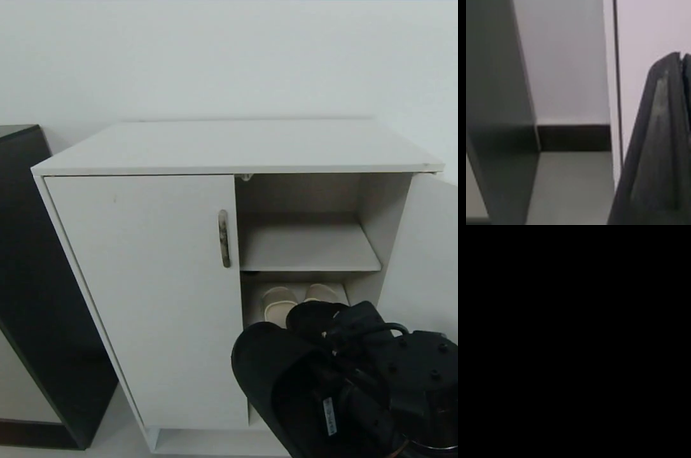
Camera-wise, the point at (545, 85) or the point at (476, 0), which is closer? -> the point at (476, 0)
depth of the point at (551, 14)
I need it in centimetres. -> approx. 78.1 centimeters
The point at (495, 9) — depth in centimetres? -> approx. 67.3 centimeters
